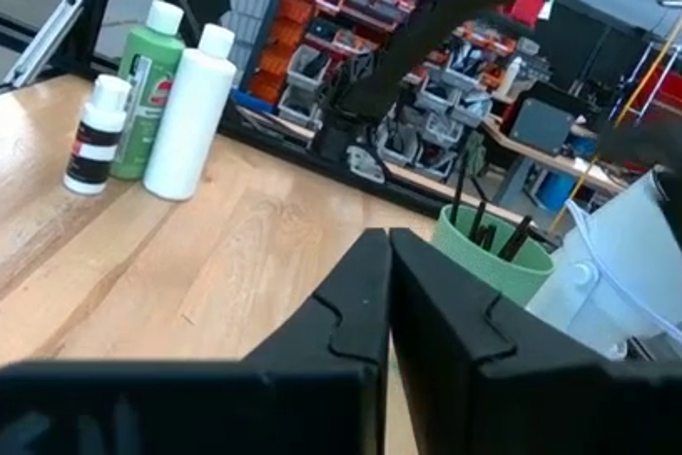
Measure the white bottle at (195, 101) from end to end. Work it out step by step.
Real size ≈ 16.5 cm
Endpoints: (164, 198), (221, 26)
Apparent size = sqrt((221 - 164)^2 + (198 - 26)^2) = 181 px
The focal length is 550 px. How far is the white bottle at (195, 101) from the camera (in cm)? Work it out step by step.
Distance = focal length * real size / apparent size = 550 * 16.5 / 181 = 50.1 cm
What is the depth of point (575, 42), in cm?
442.8
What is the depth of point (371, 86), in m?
0.679
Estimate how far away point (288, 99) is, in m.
2.276
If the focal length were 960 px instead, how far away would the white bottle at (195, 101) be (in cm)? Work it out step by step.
Distance = focal length * real size / apparent size = 960 * 16.5 / 181 = 87.5 cm
